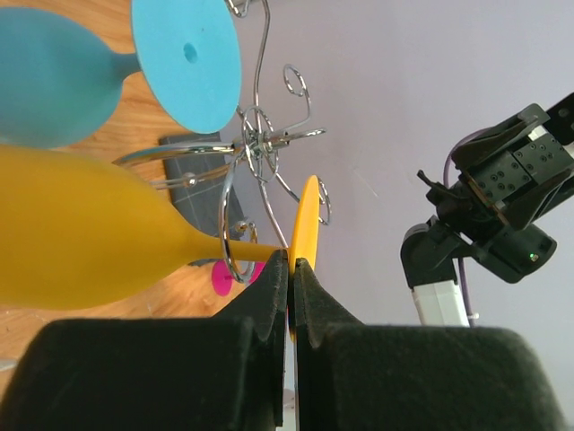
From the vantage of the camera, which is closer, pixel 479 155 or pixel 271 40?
pixel 479 155

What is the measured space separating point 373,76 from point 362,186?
22.0 cm

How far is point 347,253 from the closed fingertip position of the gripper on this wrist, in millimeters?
652

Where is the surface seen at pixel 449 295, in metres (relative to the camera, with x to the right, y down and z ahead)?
(0.187, 0.092, 0.415)

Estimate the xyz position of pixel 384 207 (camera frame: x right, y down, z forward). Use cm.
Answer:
(19.3, -2.3, 73.7)

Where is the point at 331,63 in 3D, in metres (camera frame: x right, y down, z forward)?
(0.080, -0.319, 0.717)

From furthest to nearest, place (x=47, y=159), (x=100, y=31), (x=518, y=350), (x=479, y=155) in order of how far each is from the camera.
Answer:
1. (x=100, y=31)
2. (x=479, y=155)
3. (x=47, y=159)
4. (x=518, y=350)

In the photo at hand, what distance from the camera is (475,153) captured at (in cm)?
32.4

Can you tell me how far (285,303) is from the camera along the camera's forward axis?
9.6 cm

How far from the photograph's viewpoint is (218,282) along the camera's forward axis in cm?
72.0

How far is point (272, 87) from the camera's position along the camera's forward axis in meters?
0.77

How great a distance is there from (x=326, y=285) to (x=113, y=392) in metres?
0.81

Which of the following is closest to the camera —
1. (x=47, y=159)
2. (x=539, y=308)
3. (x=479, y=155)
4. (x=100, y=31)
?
(x=47, y=159)

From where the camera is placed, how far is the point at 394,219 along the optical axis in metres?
0.73

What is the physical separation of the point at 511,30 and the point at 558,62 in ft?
0.31

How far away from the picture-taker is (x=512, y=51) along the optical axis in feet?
1.98

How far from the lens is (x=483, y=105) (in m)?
0.64

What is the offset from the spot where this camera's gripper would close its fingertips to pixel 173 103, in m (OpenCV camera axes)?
(-0.051, -0.069, 0.003)

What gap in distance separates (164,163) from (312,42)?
392mm

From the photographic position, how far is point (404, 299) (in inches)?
30.00

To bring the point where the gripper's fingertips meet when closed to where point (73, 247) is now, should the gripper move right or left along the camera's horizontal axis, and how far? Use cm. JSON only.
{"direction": "left", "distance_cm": 8.7}

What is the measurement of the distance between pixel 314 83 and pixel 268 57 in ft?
0.39

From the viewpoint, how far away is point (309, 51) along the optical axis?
72.7 centimetres

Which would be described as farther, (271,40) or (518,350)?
(271,40)

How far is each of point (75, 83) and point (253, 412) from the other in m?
0.20

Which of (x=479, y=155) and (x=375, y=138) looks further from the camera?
(x=375, y=138)

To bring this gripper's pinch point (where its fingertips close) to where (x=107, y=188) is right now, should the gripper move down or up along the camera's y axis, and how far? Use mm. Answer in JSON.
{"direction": "up", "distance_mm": 32}
